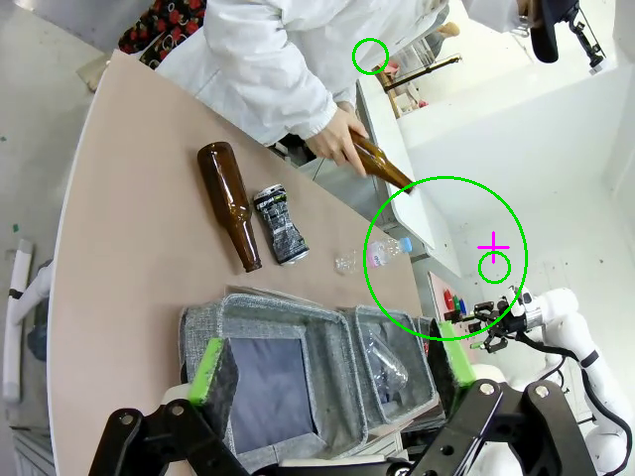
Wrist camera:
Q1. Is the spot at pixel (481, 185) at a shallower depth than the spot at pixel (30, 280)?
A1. nope

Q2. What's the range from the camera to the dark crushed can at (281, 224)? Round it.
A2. roughly 59 centimetres

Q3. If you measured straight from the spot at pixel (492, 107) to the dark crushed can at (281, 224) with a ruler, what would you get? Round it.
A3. roughly 219 centimetres

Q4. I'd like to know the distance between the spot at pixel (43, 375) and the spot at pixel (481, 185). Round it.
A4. roughly 310 centimetres

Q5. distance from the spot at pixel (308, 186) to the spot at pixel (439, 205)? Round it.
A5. roughly 252 centimetres

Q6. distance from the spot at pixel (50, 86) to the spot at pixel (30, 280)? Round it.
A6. roughly 80 centimetres

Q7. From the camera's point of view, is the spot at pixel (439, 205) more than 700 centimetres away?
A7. nope

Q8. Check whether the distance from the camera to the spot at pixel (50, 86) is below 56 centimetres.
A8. nope

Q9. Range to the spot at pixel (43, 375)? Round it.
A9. roughly 72 centimetres

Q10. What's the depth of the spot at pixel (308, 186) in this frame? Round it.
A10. roughly 81 centimetres

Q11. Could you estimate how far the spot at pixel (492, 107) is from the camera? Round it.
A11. roughly 214 centimetres

